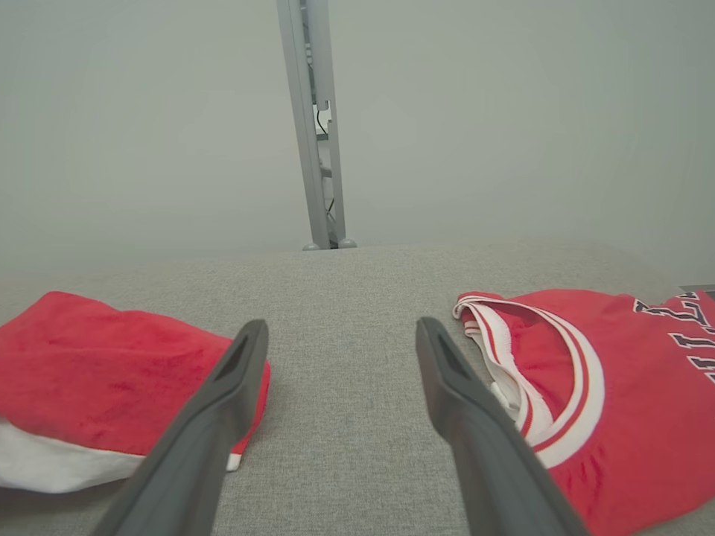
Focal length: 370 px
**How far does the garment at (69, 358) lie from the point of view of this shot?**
Roughly 7.4 inches.

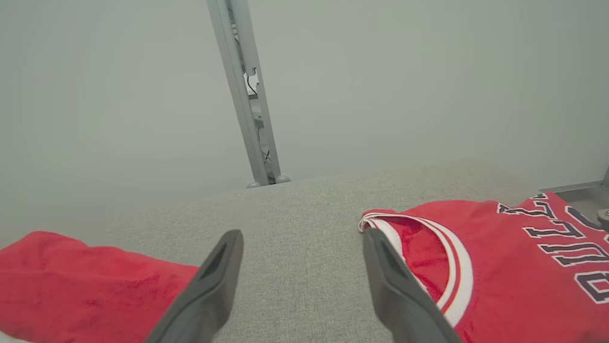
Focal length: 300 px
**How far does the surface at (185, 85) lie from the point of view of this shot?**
Roughly 26.3 inches.

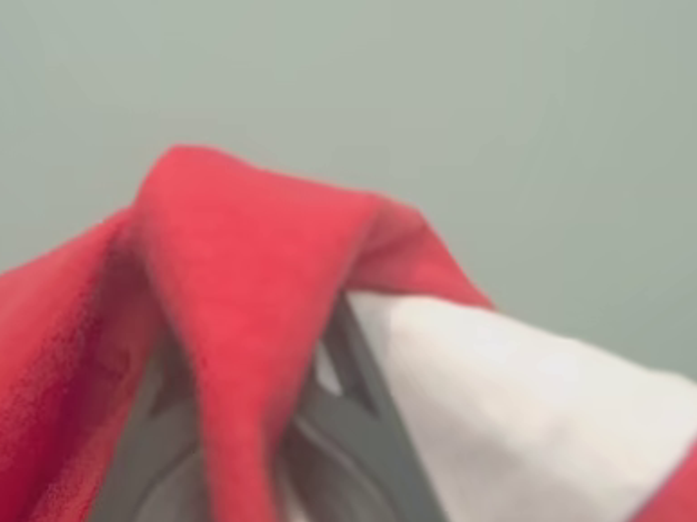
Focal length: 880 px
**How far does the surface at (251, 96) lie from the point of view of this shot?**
Roughly 25.1 inches.

